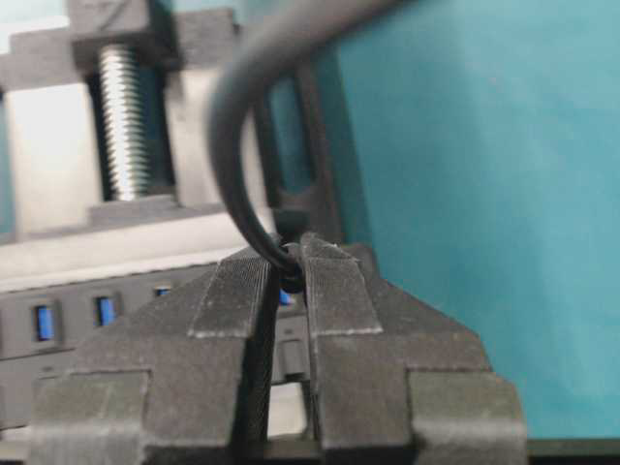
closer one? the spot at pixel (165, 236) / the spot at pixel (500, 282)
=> The spot at pixel (165, 236).
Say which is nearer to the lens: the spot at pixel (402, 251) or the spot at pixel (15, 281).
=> The spot at pixel (15, 281).
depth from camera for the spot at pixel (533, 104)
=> 29.8 centimeters.
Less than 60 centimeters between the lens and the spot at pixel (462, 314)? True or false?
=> True.
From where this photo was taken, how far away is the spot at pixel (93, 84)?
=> 26.7 centimeters.
